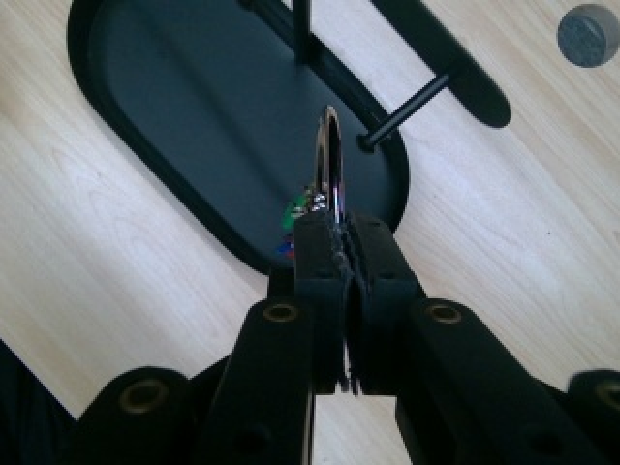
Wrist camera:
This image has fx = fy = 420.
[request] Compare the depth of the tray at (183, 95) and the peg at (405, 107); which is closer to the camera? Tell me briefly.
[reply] Closer: the peg
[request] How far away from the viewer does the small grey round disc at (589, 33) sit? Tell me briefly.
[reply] 33.5 centimetres from the camera.
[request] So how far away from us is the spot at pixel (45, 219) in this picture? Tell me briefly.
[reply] 33.7 centimetres, roughly.
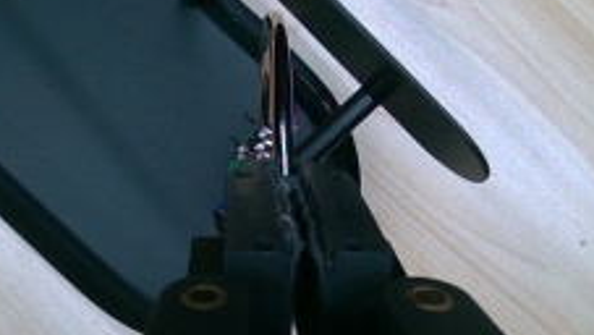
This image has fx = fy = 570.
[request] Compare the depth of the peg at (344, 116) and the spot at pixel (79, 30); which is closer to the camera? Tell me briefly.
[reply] Closer: the peg at (344, 116)
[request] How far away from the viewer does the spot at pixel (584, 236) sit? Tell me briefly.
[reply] 30.9 centimetres from the camera.
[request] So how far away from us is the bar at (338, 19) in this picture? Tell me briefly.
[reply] 10.2 centimetres, roughly.
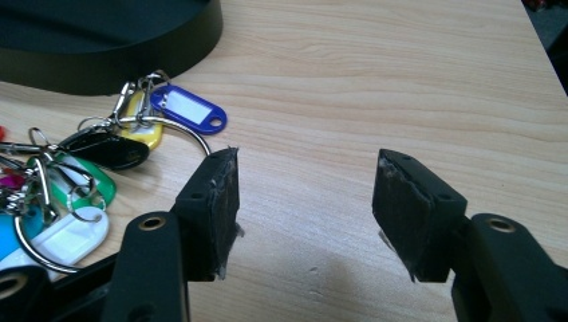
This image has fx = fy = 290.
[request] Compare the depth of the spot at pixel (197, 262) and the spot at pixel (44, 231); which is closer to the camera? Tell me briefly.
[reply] Closer: the spot at pixel (197, 262)
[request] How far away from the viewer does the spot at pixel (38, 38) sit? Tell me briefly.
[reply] 21.1 centimetres from the camera.
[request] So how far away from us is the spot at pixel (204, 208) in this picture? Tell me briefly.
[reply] 7.0 centimetres, roughly.
